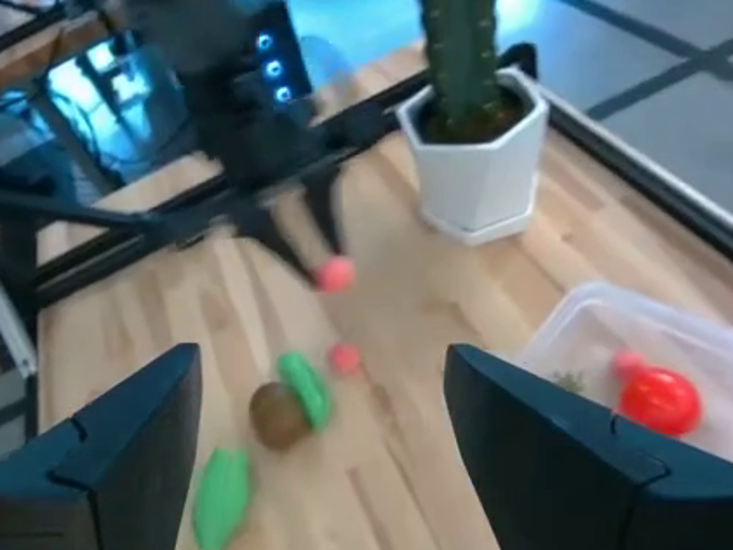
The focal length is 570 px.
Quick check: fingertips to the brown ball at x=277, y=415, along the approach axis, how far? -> 35.2cm
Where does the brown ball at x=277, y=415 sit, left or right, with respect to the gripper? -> left
